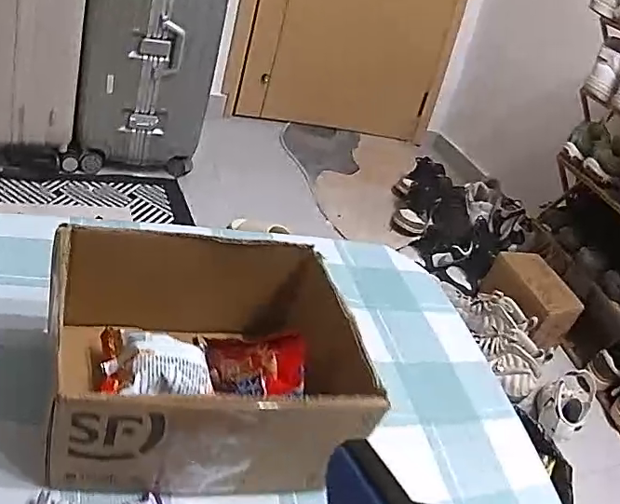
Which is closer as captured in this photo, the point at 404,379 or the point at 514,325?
the point at 404,379

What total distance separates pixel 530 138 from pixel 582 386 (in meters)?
1.213

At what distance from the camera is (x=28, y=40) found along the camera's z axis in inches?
50.95

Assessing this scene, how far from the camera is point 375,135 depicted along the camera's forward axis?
2.649m

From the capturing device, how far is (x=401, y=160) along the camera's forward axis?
2.513 m

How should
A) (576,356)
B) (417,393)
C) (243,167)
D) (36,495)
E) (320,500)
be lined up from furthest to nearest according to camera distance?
(243,167)
(576,356)
(417,393)
(320,500)
(36,495)

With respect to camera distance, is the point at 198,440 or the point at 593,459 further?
the point at 593,459

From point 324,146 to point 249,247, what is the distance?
76.12 inches

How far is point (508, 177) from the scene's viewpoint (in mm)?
2403

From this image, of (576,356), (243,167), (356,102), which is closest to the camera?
(576,356)

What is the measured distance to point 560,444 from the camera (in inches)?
52.51

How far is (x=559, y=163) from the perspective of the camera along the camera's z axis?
1.762 m

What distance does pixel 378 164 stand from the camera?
237.5 centimetres

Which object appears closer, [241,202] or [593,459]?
[593,459]

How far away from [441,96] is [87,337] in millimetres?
2535

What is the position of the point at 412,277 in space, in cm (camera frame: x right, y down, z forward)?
(13.4, 3.0, 73.0)

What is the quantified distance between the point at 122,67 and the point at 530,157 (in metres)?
1.674

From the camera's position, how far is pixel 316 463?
1.274ft

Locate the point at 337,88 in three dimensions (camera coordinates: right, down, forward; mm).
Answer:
(144, -688, 2402)

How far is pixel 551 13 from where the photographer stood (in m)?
2.119

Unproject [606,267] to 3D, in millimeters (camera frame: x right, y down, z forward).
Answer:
(928, 31, 1591)

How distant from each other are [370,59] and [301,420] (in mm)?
2248

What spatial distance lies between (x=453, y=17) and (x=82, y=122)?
1753mm
